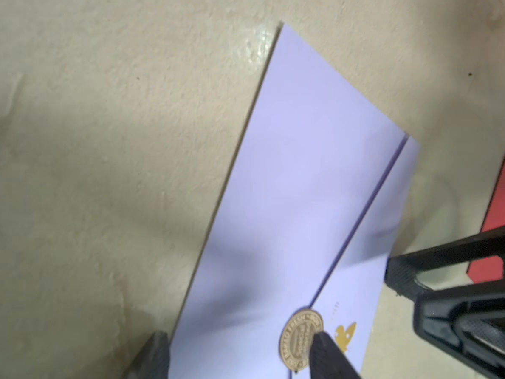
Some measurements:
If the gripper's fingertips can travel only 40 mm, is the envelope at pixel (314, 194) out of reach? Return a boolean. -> True
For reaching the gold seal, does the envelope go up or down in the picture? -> Down
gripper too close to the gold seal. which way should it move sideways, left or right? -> Left
